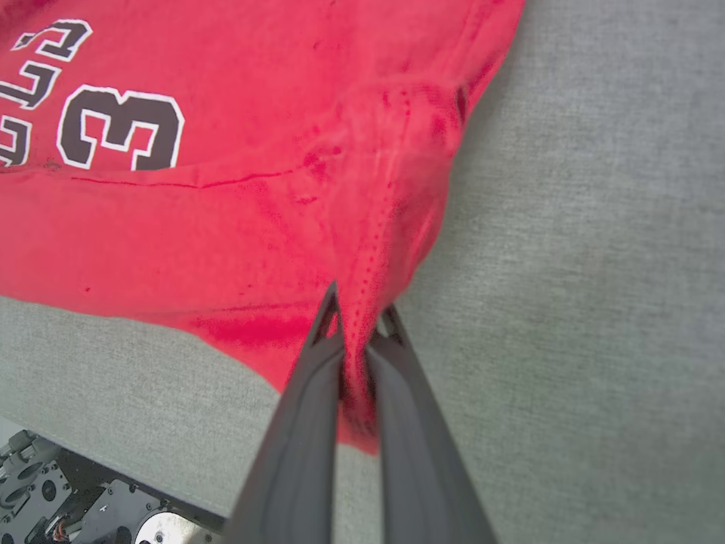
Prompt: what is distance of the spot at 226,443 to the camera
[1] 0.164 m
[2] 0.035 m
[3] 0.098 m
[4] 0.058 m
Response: 1

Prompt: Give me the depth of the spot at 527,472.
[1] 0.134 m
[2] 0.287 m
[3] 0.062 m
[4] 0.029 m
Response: 1

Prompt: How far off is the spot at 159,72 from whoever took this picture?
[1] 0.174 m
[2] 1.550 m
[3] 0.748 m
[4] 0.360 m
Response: 1

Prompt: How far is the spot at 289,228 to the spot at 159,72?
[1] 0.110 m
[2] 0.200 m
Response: 1

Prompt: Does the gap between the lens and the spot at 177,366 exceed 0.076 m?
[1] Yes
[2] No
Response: 1

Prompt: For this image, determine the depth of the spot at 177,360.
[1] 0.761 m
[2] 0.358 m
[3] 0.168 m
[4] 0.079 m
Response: 3

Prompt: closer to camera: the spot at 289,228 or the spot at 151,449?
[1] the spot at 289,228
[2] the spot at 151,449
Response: 1

